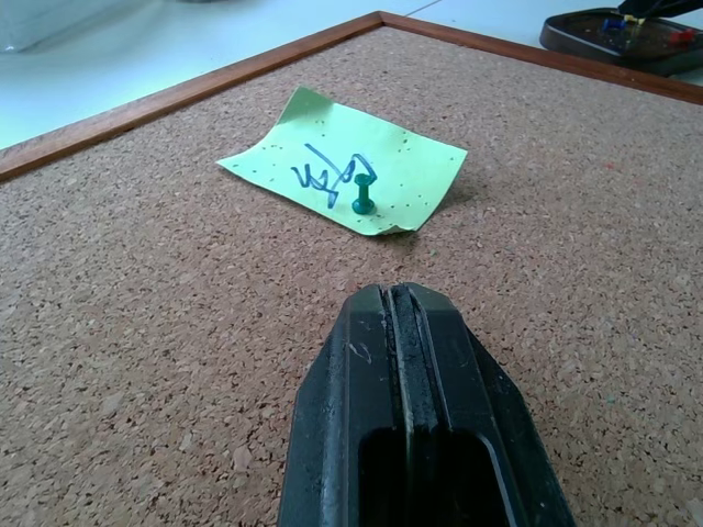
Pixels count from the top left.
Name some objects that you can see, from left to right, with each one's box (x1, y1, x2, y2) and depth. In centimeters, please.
1. cork board: [0, 29, 703, 526]; 11.4 cm
2. green sticky note: [219, 88, 467, 235]; 16.8 cm
3. green push pin: [353, 173, 377, 215]; 14.4 cm
4. black tray: [540, 8, 703, 76]; 27.0 cm
5. blue push pin: [602, 19, 626, 31]; 28.4 cm
6. red push pin: [670, 29, 695, 45]; 26.7 cm

